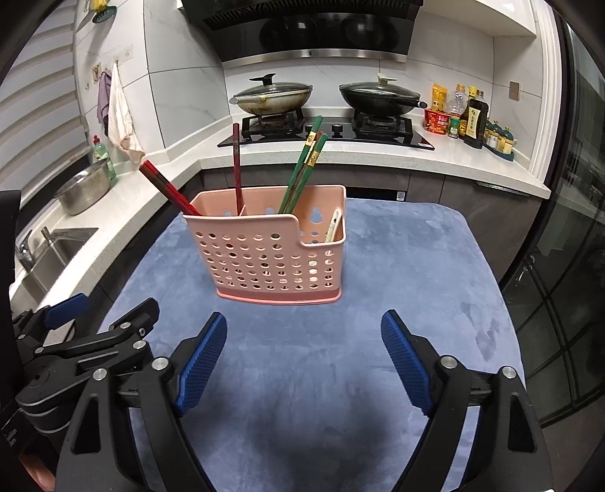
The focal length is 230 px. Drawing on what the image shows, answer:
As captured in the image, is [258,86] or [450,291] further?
[258,86]

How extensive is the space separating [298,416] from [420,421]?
0.137 metres

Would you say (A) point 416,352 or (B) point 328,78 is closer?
(A) point 416,352

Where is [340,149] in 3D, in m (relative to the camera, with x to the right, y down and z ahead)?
(0.105, -0.302, 0.621)

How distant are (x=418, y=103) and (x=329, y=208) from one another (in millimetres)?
461

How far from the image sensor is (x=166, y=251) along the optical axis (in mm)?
421

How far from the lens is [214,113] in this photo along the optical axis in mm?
926

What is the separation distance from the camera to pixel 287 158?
643 mm

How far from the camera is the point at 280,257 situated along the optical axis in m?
0.265

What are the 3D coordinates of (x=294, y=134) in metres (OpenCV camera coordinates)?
(-0.035, -0.428, 0.757)

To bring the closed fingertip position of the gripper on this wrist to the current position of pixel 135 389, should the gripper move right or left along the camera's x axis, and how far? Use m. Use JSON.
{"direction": "left", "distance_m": 0.064}

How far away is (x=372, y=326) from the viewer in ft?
0.939

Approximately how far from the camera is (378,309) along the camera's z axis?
30.3cm

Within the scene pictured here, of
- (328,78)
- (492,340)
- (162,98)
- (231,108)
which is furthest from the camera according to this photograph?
(231,108)

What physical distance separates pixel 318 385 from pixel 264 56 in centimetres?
122.7

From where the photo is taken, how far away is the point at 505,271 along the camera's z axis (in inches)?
31.69

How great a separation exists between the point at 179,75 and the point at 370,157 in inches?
31.00

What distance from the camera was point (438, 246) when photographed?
15.08 inches

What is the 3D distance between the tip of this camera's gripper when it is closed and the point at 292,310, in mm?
189

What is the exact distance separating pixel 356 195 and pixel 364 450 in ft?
2.192

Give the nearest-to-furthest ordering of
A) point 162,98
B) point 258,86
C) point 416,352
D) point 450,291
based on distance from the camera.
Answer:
point 416,352 < point 450,291 < point 162,98 < point 258,86

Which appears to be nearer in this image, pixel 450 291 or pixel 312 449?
pixel 312 449

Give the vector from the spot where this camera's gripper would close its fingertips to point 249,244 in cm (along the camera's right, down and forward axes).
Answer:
(-6.1, -4.8, 12.2)

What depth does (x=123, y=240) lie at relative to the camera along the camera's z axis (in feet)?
1.332

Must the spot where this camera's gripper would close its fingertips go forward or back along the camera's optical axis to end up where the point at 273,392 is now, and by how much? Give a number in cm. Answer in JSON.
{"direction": "forward", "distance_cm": 10.3}

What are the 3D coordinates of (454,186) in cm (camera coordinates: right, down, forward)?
(47.9, -21.6, 61.6)

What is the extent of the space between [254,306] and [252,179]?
1.681ft
